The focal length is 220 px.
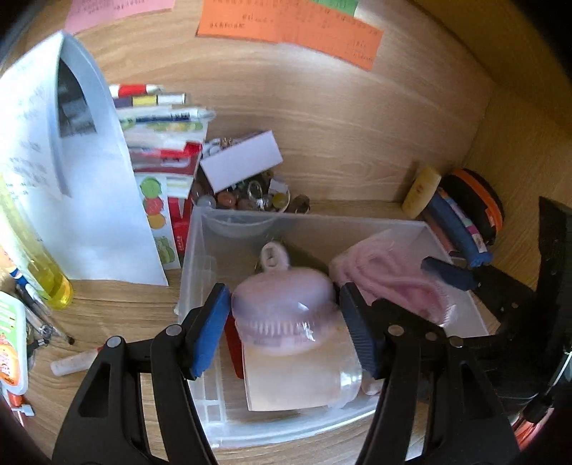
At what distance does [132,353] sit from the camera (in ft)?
0.20

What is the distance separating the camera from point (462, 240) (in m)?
0.28

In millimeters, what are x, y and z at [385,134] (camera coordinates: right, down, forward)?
(149, -145, 281)

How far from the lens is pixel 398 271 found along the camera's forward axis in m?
0.16

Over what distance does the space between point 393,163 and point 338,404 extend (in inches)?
13.70

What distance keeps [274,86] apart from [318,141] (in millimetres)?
95

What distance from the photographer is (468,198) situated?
0.30 metres

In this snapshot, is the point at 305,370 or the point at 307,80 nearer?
the point at 305,370

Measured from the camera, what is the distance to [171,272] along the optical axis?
199 millimetres

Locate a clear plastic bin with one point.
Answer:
[200,250]

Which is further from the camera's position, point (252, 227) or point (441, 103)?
point (441, 103)

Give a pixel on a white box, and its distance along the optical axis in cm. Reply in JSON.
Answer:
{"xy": [240, 161], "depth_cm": 18.8}

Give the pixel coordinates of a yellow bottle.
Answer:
(47, 272)

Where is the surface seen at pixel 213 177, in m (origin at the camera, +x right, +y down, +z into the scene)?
(-0.066, -0.049, 0.188)

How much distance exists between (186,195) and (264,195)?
3.16 inches

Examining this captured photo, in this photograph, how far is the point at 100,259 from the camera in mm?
147

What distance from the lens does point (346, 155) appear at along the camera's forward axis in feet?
0.97

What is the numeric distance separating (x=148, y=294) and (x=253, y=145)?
17.2 cm

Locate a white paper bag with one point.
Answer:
(82,186)

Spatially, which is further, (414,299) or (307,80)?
(307,80)

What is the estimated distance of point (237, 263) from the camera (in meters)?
0.22
